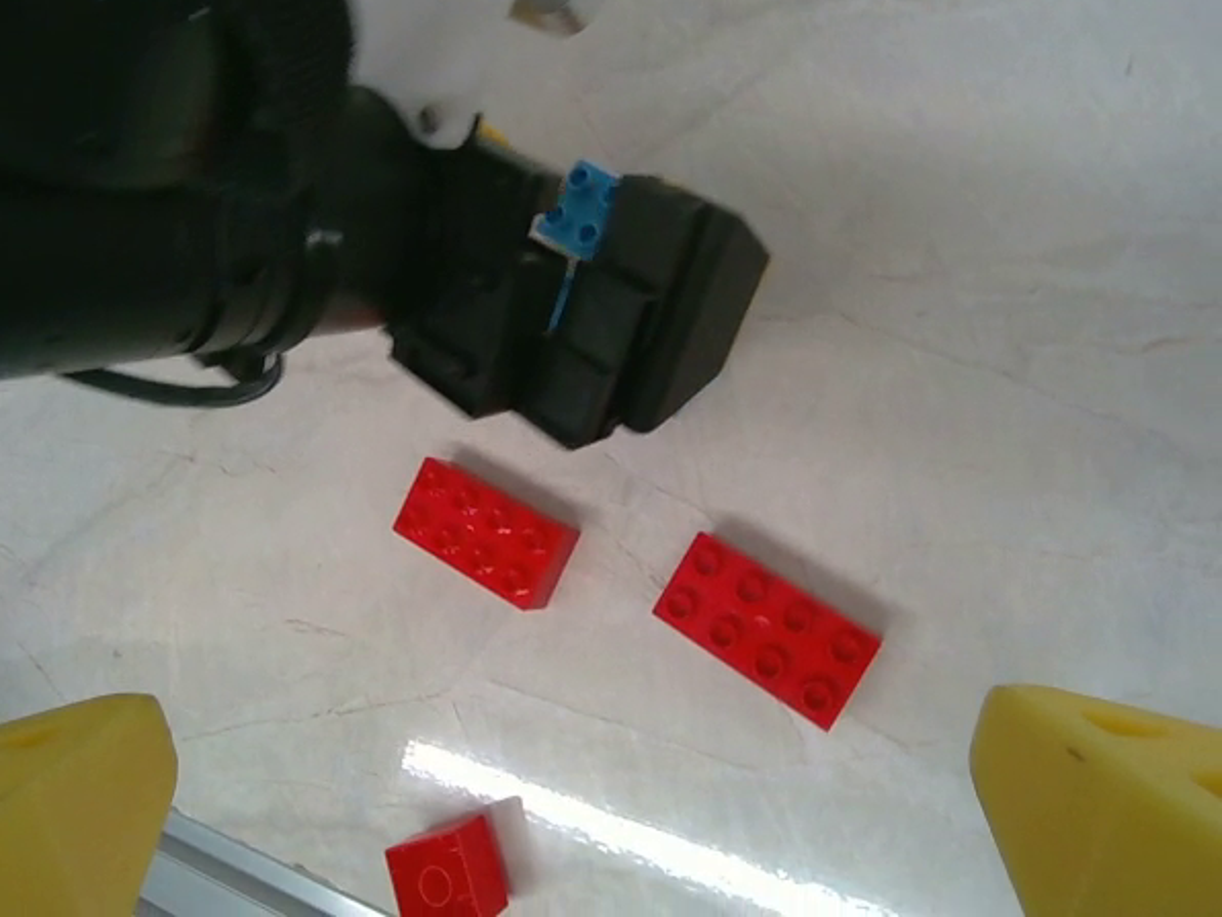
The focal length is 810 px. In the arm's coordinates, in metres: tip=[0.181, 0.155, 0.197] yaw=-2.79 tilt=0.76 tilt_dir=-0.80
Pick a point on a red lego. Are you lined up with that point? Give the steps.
Red lego: pixel (751, 618)
Going straight down, the gripper lands at: (770, 651)
Gap right in the picture ~ -0.006 m
Gap up in the picture ~ 0.010 m
Picture right, in the arm's axes = (cos(yaw), sin(yaw)) = (cos(-2.79), sin(-2.79)) = (-0.939, -0.344)
Picture up, in the arm's axes = (-sin(yaw), cos(yaw)) = (0.344, -0.939)
Move = gap right * picture right + gap up * picture up = -0.006 * (-0.939, -0.344) + 0.010 * (0.344, -0.939) = (0.009, -0.007) m
Target = tip + move = (0.181, 0.155) + (0.009, -0.007) = (0.190, 0.148) m
Length of the move = sqrt(0.009**2 + (-0.007)**2) = 0.011 m
Lined up (within 0.02 m)? 0.011 < 0.02, so yes
